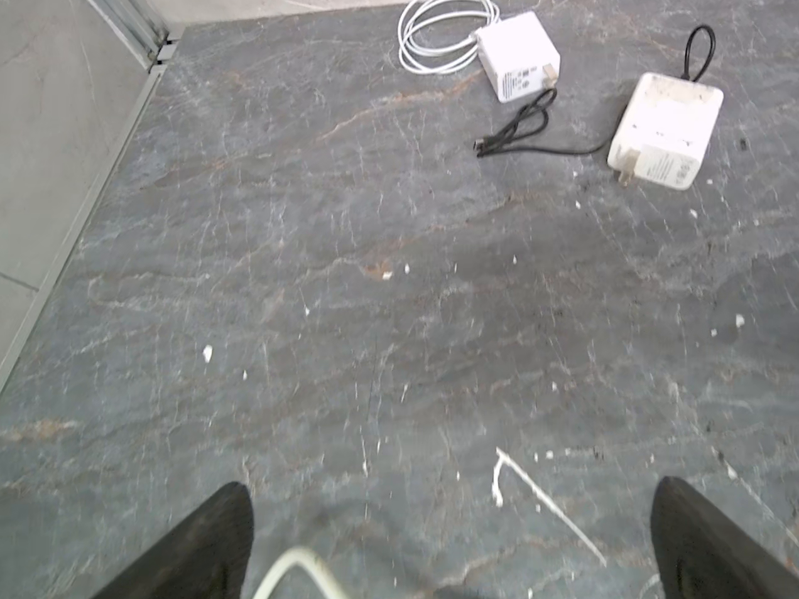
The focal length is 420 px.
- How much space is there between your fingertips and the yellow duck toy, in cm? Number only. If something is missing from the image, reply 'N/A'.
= N/A
